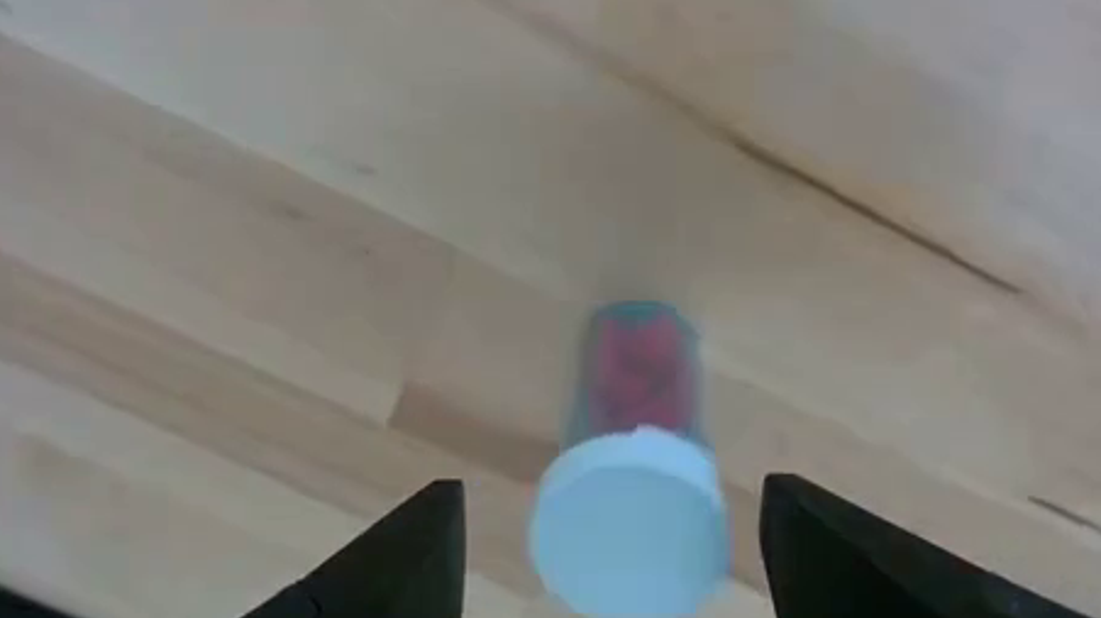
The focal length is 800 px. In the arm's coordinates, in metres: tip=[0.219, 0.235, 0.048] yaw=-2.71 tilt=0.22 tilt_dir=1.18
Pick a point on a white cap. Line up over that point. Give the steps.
White cap: pixel (633, 550)
Where the gripper would land: (631, 519)
Error right in the image: about 0.000 m
Error up in the image: about 0.003 m
Image right, in the arm's axes = (cos(yaw), sin(yaw)) = (cos(-2.71), sin(-2.71)) = (-0.908, -0.418)
Image up, in the arm's axes = (-sin(yaw), cos(yaw)) = (0.418, -0.908)
Move = error right * image right + error up * image up = 0.000 * (-0.908, -0.418) + 0.003 * (0.418, -0.908) = (0.001, -0.003) m
Target = tip + move = (0.219, 0.235) + (0.001, -0.003) = (0.220, 0.232) m
Distance to move = sqrt(0.001^2 + (-0.003)^2) = 0.003 m
Lined up already (within 0.02 m)? 0.003 < 0.02, so yes
